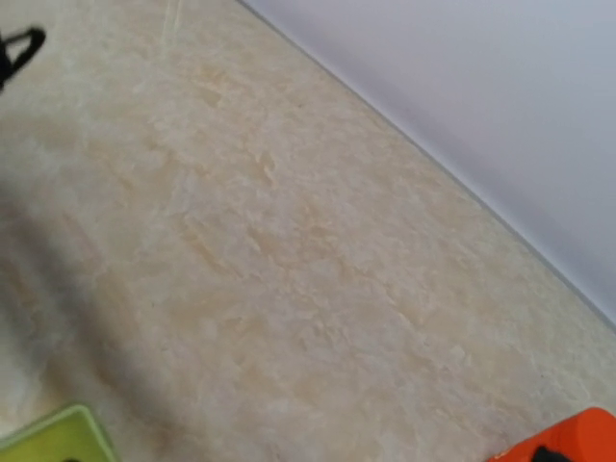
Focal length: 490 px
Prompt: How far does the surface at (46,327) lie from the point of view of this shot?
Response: 31.7 cm

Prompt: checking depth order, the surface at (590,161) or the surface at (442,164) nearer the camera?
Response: the surface at (590,161)

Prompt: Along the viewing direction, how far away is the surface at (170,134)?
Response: 47.9 cm

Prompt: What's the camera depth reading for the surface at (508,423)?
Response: 38.7 cm

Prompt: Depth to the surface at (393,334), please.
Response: 41.0 cm

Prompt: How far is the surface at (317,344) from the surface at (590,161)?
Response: 36.8 cm

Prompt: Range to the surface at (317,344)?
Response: 38.1 cm

